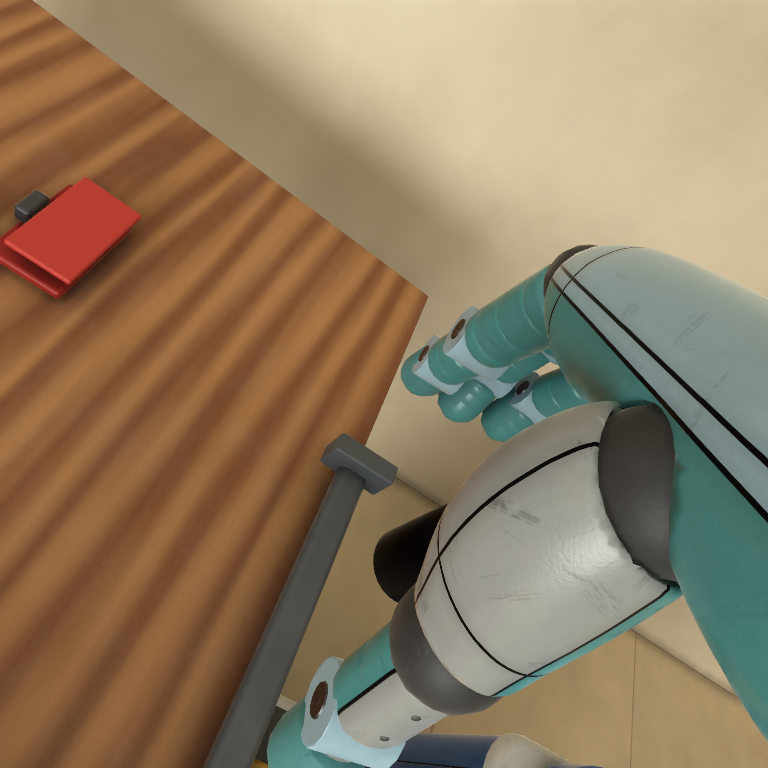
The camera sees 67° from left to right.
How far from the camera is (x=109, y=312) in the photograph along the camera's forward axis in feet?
1.40

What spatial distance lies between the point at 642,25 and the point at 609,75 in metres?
0.06

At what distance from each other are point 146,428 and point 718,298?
15.10 inches

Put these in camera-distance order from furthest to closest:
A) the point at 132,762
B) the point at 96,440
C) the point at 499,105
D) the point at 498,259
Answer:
the point at 498,259 > the point at 499,105 > the point at 96,440 > the point at 132,762

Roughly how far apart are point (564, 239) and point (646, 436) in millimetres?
838

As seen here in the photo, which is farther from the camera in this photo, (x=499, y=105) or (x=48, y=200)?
(x=499, y=105)

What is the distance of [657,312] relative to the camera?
9.6 cm

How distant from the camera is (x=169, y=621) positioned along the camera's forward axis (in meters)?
0.36

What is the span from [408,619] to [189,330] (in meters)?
0.38

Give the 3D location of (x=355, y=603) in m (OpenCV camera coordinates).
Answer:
(-0.063, 0.486, 1.286)

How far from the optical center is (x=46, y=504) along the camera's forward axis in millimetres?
353

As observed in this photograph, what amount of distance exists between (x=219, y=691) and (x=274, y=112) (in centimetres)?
77.5

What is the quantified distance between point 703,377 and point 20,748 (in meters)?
0.37

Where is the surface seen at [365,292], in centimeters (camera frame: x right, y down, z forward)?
(-1.8, -9.0, 57.4)

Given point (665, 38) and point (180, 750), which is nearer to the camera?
point (180, 750)

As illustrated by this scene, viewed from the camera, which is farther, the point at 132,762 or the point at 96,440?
the point at 96,440

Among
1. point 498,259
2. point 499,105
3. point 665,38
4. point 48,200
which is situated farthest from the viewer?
point 498,259

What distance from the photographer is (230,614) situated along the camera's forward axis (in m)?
0.38

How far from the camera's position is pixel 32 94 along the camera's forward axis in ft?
1.56

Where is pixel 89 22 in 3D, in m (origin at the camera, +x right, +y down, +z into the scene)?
(-0.429, -0.526, 0.846)

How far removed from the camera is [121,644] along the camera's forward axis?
341 millimetres

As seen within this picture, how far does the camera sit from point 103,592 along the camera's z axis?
34.8 cm

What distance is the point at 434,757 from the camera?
0.69 m
